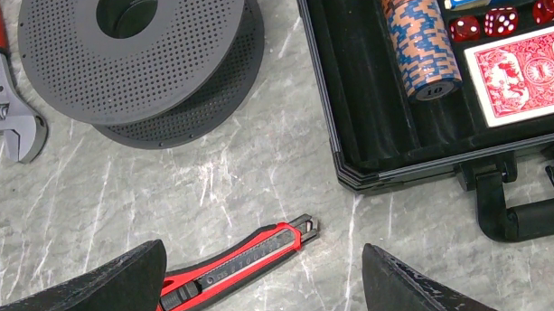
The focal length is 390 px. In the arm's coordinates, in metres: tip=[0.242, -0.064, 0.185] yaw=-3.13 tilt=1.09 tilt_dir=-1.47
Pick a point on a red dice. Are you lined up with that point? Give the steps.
Red dice: pixel (501, 18)
Where the gripper would land if lowered straight down: (305, 269)
Gap right in the image ≈ 0.154 m
Gap up in the image ≈ 0.189 m
Image right, in the arm's axes = (cos(yaw), sin(yaw)) = (cos(-3.13), sin(-3.13)) = (-1.000, -0.012)
Image up, in the arm's axes = (-sin(yaw), cos(yaw)) = (0.012, -1.000)
Move = gap right * image right + gap up * image up = 0.154 * (-1.000, -0.012) + 0.189 * (0.012, -1.000) = (-0.152, -0.191) m
Target = tip + move = (0.242, -0.064) + (-0.152, -0.191) = (0.090, -0.255) m
Length of the move = sqrt((-0.152)^2 + (-0.191)^2) = 0.244 m
Lined up (within 0.02 m)? 0.244 >= 0.02, so no
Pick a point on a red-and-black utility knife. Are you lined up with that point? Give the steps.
Red-and-black utility knife: pixel (198, 285)
Where the gripper would land if lowered straight down: (305, 269)
Gap right in the image ≈ -0.086 m
Gap up in the image ≈ -0.014 m
Image right, in the arm's axes = (cos(yaw), sin(yaw)) = (cos(-3.13), sin(-3.13)) = (-1.000, -0.012)
Image up, in the arm's axes = (-sin(yaw), cos(yaw)) = (0.012, -1.000)
Move = gap right * image right + gap up * image up = -0.086 * (-1.000, -0.012) + (-0.014) * (0.012, -1.000) = (0.086, 0.015) m
Target = tip + move = (0.242, -0.064) + (0.086, 0.015) = (0.328, -0.049) m
Length of the move = sqrt(0.086^2 + 0.015^2) = 0.087 m
Lined up (within 0.02 m)? 0.087 >= 0.02, so no
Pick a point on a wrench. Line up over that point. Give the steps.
Wrench: pixel (12, 119)
Where the gripper would land if lowered straight down: (305, 269)
Gap right in the image ≈ -0.285 m
Gap up in the image ≈ 0.141 m
Image right, in the arm's axes = (cos(yaw), sin(yaw)) = (cos(-3.13), sin(-3.13)) = (-1.000, -0.012)
Image up, in the arm's axes = (-sin(yaw), cos(yaw)) = (0.012, -1.000)
Move = gap right * image right + gap up * image up = -0.285 * (-1.000, -0.012) + 0.141 * (0.012, -1.000) = (0.287, -0.138) m
Target = tip + move = (0.242, -0.064) + (0.287, -0.138) = (0.529, -0.202) m
Length of the move = sqrt(0.287^2 + (-0.138)^2) = 0.318 m
Already lined up (within 0.02 m)? 0.318 >= 0.02, so no
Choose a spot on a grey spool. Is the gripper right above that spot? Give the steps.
Grey spool: pixel (153, 80)
Where the gripper would land if lowered straight down: (305, 269)
Gap right in the image ≈ -0.108 m
Gap up in the image ≈ 0.137 m
Image right, in the arm's axes = (cos(yaw), sin(yaw)) = (cos(-3.13), sin(-3.13)) = (-1.000, -0.012)
Image up, in the arm's axes = (-sin(yaw), cos(yaw)) = (0.012, -1.000)
Move = gap right * image right + gap up * image up = -0.108 * (-1.000, -0.012) + 0.137 * (0.012, -1.000) = (0.110, -0.136) m
Target = tip + move = (0.242, -0.064) + (0.110, -0.136) = (0.352, -0.200) m
Length of the move = sqrt(0.110^2 + (-0.136)^2) = 0.175 m
Lined up (within 0.02 m)? 0.175 >= 0.02, so no
